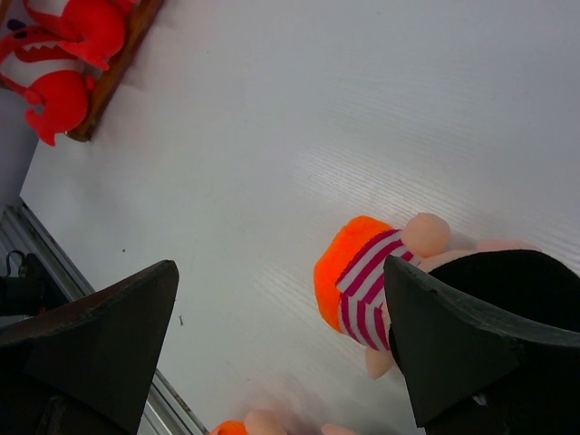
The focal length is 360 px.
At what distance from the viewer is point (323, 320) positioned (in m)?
0.321

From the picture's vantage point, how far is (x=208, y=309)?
400mm

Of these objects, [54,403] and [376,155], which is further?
[376,155]

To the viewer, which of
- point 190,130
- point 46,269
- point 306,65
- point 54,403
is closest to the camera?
point 54,403

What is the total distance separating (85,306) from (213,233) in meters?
0.322

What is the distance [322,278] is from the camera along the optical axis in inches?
9.85

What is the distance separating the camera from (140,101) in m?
0.538

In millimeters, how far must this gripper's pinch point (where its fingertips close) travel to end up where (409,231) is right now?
120

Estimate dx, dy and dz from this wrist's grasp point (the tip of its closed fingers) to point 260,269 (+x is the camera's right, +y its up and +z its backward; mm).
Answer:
(-27, -31, -218)

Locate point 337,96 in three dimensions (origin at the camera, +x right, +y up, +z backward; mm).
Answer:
(44, 120, -346)

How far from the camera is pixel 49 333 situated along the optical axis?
74 millimetres

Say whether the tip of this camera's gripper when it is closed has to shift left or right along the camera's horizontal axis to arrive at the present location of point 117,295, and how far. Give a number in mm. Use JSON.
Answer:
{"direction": "left", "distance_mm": 45}

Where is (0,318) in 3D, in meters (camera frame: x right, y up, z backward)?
(-0.485, -0.164, -0.589)

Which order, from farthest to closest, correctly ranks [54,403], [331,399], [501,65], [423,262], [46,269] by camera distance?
[46,269], [331,399], [501,65], [423,262], [54,403]

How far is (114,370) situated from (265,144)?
317mm

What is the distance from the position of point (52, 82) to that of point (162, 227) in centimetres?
29.6

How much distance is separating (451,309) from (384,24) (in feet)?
1.042

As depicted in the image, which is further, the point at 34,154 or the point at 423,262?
the point at 34,154

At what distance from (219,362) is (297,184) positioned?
0.677 ft

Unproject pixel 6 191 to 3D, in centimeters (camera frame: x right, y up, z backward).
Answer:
(-60.8, 6.1, -75.5)

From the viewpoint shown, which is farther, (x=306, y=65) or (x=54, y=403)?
(x=306, y=65)

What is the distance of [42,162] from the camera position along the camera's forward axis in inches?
27.82

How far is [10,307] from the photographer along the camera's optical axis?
21.83 inches

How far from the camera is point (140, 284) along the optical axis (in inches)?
4.52

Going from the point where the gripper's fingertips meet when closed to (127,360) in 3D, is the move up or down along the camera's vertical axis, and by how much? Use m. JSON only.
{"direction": "down", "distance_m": 0.022}

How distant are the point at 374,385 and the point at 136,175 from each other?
0.421m

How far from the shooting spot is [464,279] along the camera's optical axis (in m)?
0.194
